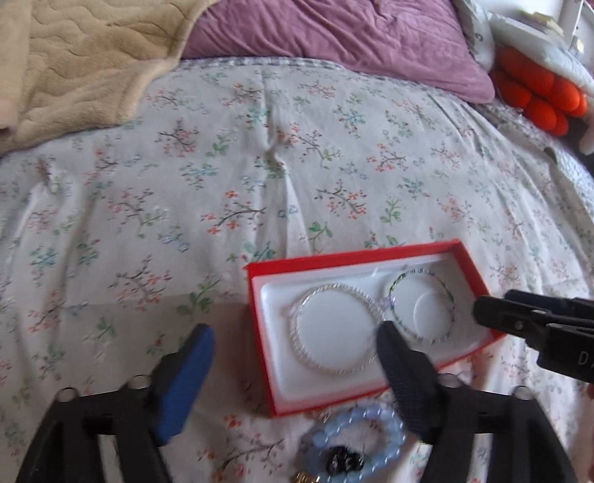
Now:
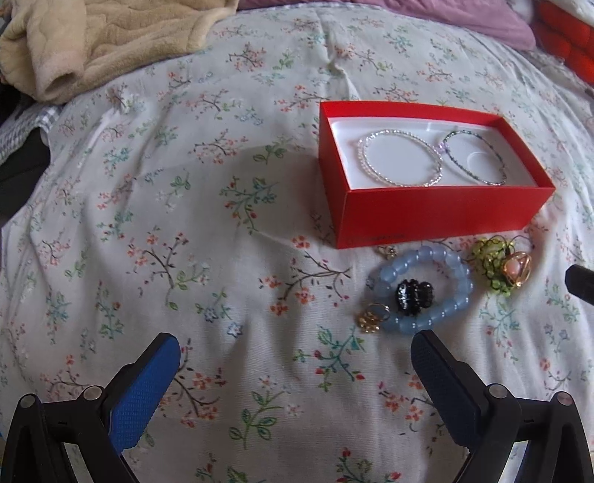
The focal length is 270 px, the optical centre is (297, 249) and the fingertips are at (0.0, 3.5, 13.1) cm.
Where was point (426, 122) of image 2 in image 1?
[372, 267]
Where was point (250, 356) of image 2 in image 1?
out of view
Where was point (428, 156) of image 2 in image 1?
[369, 317]
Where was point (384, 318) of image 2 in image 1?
[316, 479]
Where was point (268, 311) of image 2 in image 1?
[209, 480]
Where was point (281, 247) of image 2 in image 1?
[214, 426]
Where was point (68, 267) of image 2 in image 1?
[14, 392]
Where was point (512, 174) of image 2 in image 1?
[462, 311]
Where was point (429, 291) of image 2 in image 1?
[358, 459]
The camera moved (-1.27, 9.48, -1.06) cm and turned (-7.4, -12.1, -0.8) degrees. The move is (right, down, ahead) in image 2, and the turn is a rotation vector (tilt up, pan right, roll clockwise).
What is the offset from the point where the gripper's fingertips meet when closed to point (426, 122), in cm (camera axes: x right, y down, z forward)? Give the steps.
Match in image 1: (372, 267)
Lens distortion: too large to triangulate
Depth ≈ 18.6 cm
Right of the camera ≈ 10.6 cm
Down from the camera ≈ -10.4 cm
From the fingertips = (right, down, depth) − fingertips = (10.6, -10.4, 18.6) − (0.0, 3.5, 13.1) = (10.6, -13.9, 5.5) cm
Between the fingers? no
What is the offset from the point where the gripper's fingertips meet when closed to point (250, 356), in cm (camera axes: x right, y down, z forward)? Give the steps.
Match in image 1: out of view, so can't triangulate
Depth ≈ 14.6 cm
Right of the camera ≈ -2.7 cm
Down from the camera ≈ 6.2 cm
From the fingertips = (right, down, depth) − fingertips = (-2.7, 6.2, 14.6) − (0.0, 3.5, 13.1) = (-2.7, 2.7, 1.5) cm
Between the fingers? no
